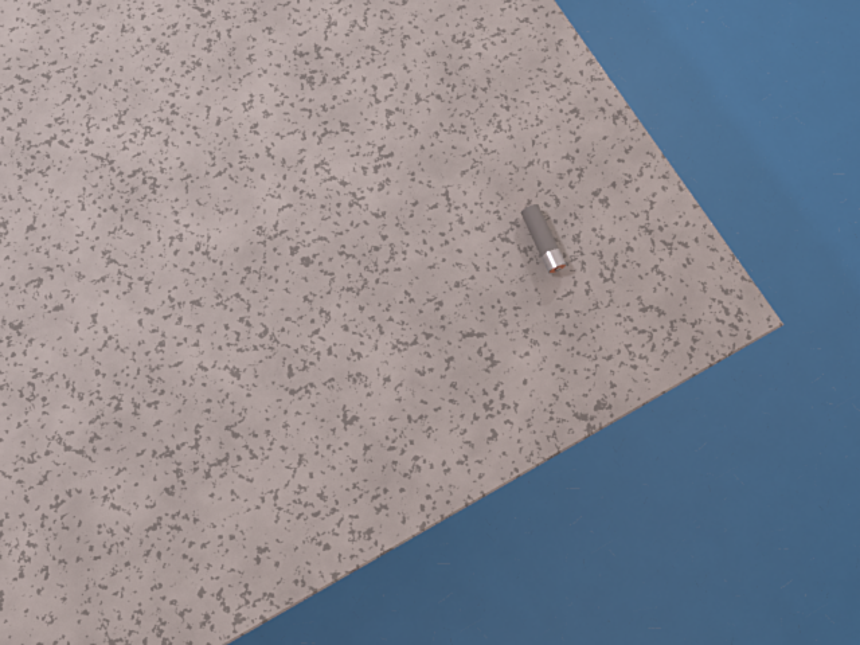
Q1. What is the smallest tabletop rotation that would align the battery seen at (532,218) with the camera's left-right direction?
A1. 68 degrees

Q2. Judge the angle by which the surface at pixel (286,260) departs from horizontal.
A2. 0 degrees

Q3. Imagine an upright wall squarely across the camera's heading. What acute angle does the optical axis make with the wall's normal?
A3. 75 degrees

